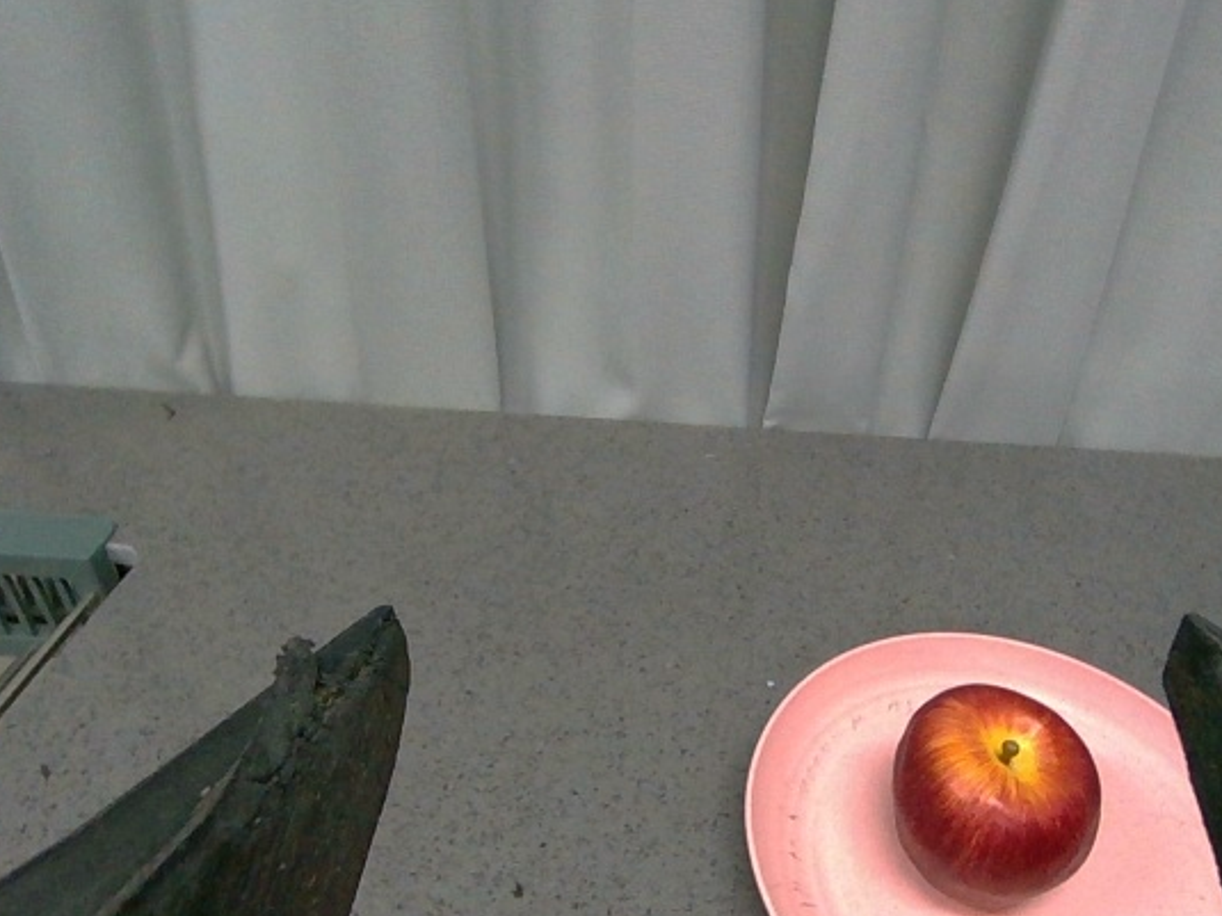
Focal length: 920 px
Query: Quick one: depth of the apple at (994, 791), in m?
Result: 0.338 m
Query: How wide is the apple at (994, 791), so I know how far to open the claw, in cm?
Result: 7.8 cm
